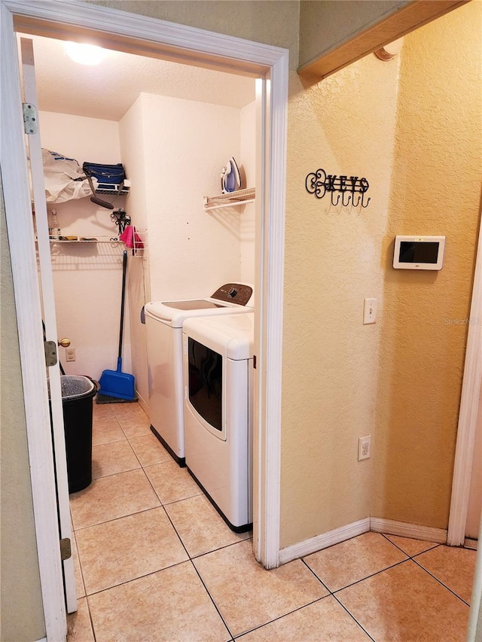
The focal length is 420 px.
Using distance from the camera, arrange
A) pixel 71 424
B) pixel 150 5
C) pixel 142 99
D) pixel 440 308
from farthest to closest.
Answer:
pixel 142 99
pixel 71 424
pixel 440 308
pixel 150 5

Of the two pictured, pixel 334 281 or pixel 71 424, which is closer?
pixel 334 281

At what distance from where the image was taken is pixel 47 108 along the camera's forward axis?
10.5 feet

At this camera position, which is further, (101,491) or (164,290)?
(164,290)

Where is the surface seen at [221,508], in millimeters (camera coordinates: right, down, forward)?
(-100, 980, 2174)

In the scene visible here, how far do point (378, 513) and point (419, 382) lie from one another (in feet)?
2.33

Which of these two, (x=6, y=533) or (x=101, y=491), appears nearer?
(x=6, y=533)

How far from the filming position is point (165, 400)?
110 inches

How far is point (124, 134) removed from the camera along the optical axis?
3357 mm

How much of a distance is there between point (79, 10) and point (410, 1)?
0.89m

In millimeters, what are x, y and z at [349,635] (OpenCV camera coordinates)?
(393, 1144, 1511)

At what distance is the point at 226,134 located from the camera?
3166mm

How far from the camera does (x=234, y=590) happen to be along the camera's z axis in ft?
5.64

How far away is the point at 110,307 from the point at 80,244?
608mm

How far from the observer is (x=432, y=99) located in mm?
1695

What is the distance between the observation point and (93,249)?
12.0 ft

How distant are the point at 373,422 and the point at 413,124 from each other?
1333 millimetres

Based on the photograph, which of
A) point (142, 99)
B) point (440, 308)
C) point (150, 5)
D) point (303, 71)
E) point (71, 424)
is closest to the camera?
point (150, 5)

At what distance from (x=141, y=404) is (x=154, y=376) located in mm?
846

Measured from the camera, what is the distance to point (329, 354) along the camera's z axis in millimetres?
1812

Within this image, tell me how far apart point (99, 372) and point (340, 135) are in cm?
305

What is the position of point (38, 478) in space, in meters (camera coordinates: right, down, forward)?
(-0.66, 0.51, 1.35)

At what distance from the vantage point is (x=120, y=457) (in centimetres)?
281
